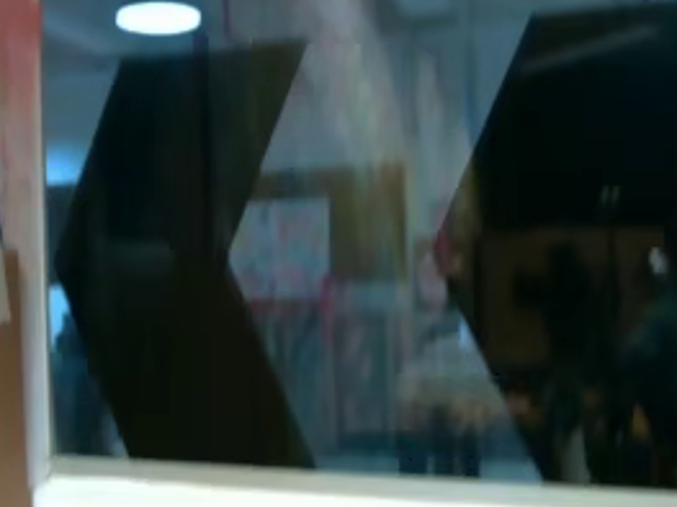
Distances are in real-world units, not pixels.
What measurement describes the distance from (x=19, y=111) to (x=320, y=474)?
476mm

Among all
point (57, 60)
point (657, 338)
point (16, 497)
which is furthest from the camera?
point (57, 60)

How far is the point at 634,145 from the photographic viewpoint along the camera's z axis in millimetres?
731

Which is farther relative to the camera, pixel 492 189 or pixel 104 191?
pixel 104 191

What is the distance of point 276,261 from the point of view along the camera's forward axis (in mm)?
807

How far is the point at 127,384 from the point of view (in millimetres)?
850

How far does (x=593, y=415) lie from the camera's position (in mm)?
736

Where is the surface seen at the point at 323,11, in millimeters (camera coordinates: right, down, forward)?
(-16, -228, 795)

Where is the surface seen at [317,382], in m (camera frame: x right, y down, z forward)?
(-0.021, 0.122, 0.796)

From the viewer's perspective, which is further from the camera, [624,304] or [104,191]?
[104,191]

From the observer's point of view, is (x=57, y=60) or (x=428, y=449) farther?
(x=57, y=60)

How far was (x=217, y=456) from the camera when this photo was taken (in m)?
0.823

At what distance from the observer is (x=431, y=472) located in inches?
30.20

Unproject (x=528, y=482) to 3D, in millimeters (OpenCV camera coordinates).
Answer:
(164, 201, 747)

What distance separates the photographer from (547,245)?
0.746 metres

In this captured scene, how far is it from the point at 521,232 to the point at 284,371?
10.02 inches

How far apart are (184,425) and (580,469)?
0.375 meters

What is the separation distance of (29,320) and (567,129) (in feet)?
1.812

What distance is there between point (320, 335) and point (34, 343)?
0.994ft

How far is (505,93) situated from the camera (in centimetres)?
75.6

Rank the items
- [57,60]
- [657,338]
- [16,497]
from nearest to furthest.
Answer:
[657,338] → [16,497] → [57,60]

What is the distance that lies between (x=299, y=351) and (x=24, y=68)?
41.0 cm

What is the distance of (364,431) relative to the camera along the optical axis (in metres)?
0.784
